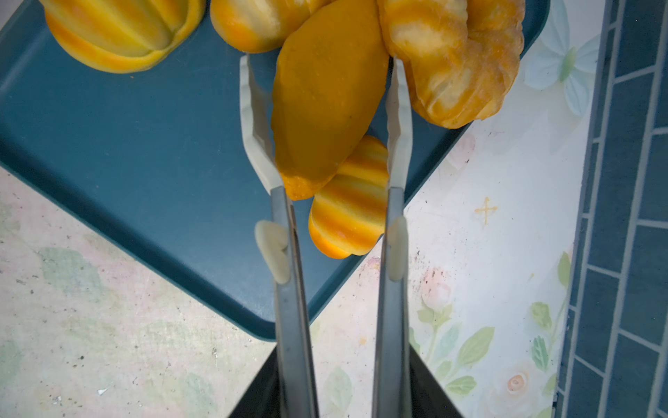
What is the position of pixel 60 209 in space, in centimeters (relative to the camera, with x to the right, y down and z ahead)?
(-20.5, -0.7, 17.3)

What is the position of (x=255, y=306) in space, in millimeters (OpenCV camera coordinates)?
(-74, 71, 206)

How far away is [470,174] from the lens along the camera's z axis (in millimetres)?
230

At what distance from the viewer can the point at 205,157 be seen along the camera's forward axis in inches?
7.10

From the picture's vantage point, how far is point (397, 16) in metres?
0.14

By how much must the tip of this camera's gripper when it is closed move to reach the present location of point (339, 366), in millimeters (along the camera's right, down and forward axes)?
(1, 85, 138)

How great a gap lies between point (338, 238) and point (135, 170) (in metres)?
0.16

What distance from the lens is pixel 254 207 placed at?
19.2 cm

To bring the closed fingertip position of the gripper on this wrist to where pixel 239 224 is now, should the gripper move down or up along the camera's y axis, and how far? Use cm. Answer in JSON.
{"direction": "up", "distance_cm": 4.6}

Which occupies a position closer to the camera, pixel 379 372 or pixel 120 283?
pixel 379 372

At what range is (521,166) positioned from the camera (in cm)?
24.0

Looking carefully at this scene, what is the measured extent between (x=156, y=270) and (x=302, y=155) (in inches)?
5.59

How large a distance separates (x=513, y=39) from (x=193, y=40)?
0.23 m

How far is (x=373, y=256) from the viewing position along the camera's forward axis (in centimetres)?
22.3

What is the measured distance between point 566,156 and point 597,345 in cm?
24.5

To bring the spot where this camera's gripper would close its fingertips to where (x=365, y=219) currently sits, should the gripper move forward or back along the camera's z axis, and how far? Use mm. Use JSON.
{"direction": "forward", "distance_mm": 67}

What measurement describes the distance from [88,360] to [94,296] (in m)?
0.05

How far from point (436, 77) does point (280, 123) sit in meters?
0.10

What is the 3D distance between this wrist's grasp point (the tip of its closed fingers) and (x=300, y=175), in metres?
0.09

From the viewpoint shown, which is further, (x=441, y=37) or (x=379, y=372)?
(x=441, y=37)

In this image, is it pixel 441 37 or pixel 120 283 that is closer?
pixel 441 37

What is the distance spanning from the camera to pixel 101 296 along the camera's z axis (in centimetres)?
18.6

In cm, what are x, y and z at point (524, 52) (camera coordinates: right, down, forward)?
(16.3, -13.8, 20.8)

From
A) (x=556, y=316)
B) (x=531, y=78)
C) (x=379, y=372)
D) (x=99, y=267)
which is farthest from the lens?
(x=556, y=316)

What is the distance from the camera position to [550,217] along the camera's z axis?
255 mm

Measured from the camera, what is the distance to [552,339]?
0.28 meters

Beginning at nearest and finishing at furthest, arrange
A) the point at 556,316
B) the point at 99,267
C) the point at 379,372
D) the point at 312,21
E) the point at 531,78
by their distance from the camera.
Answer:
the point at 379,372
the point at 312,21
the point at 99,267
the point at 531,78
the point at 556,316
